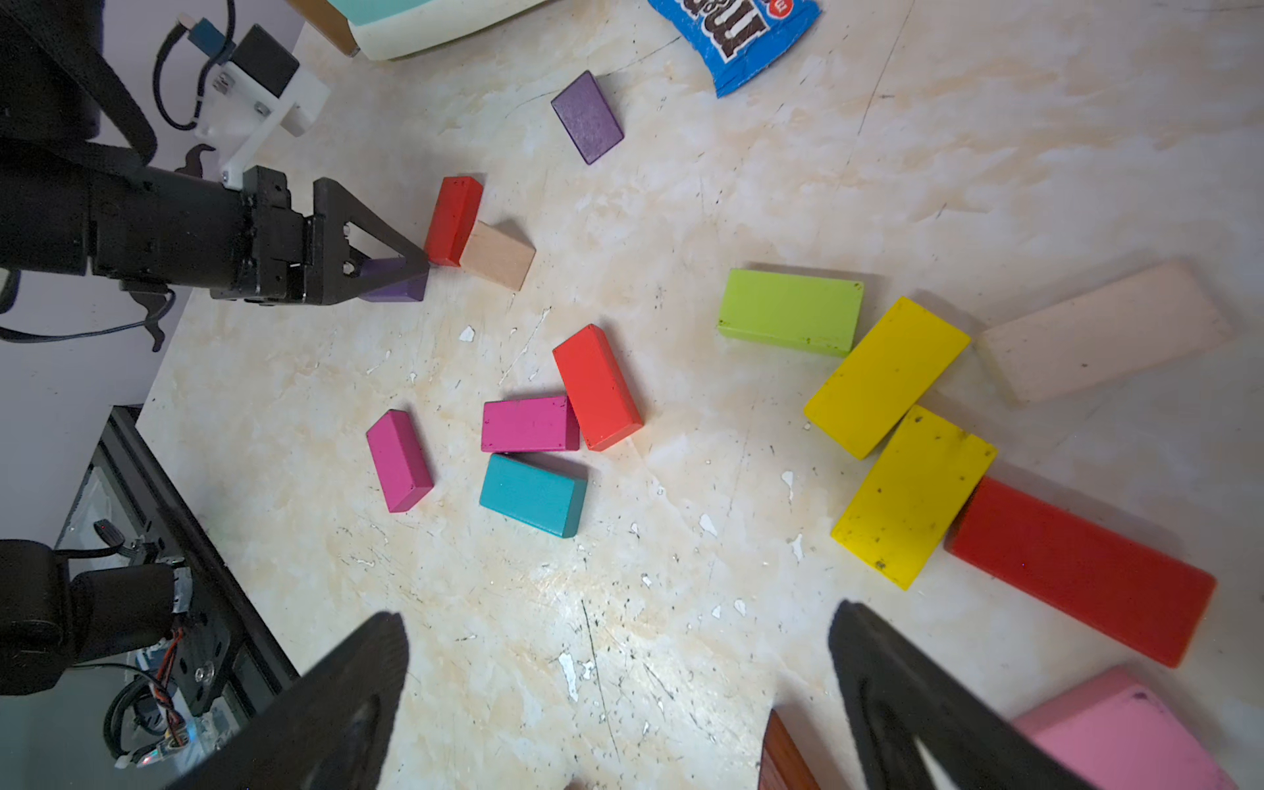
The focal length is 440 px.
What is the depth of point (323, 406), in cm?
36.7
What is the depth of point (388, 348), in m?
0.344
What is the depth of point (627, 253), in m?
0.267
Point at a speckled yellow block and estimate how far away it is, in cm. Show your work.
Location: (913, 496)
Endpoints: (869, 564), (956, 427)
Size in pixels = √((956 - 869)² + (564 - 427)²) = 162 px
Real size ≈ 6.0 cm
Depth = focal length · real size / size in pixels = 440 · 6.0 / 162 = 16.3 cm
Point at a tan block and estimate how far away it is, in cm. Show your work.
Location: (498, 255)
Endpoints: (466, 244), (528, 269)
Size in pixels = √((528 - 466)² + (269 - 244)²) = 67 px
Real size ≈ 4.1 cm
Depth = focal length · real size / size in pixels = 440 · 4.1 / 67 = 26.9 cm
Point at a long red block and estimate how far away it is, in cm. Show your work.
Location: (1079, 567)
Endpoints: (1058, 609), (1099, 525)
Size in pixels = √((1099 - 1058)² + (609 - 525)²) = 93 px
Real size ≈ 3.0 cm
Depth = focal length · real size / size in pixels = 440 · 3.0 / 93 = 14.2 cm
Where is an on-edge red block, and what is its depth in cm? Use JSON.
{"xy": [451, 218], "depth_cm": 31.8}
